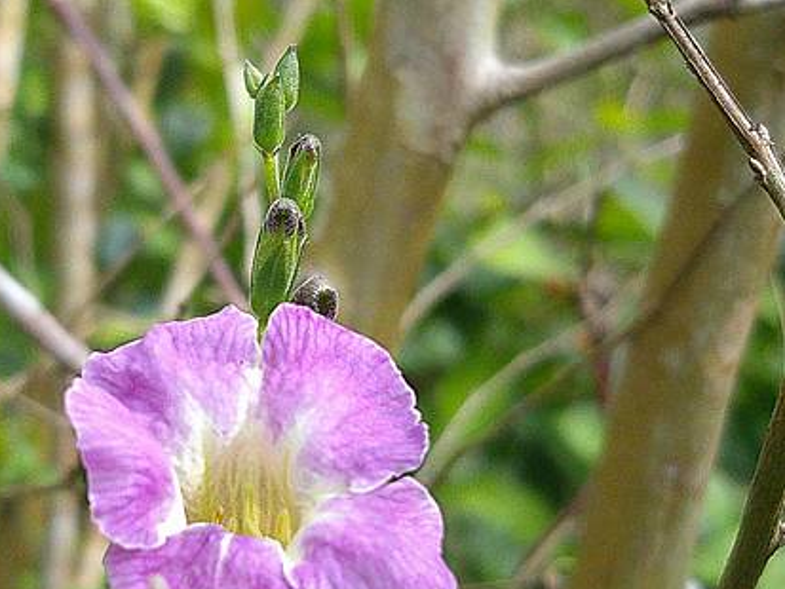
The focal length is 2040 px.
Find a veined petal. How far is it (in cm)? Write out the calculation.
Location: (158, 418)
Edge pixels: (99, 527), (225, 308)
Apparent size = sqrt((225 - 99)^2 + (527 - 308)^2) = 253 px
True size: about 2.1 cm
Depth = focal length * true size / apparent size = 2040 * 2.1 / 253 = 16.9 cm
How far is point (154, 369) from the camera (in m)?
0.173
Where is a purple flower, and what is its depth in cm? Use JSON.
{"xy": [259, 483], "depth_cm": 18.1}
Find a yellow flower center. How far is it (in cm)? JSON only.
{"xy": [248, 487], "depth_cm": 18.1}
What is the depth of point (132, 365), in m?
0.173
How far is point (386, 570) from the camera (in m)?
0.163
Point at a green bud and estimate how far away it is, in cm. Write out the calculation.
Location: (276, 257)
Edge pixels: (261, 325), (289, 200)
Apparent size = sqrt((289 - 261)^2 + (325 - 200)^2) = 128 px
True size: about 1.1 cm
Depth = focal length * true size / apparent size = 2040 * 1.1 / 128 = 17.5 cm
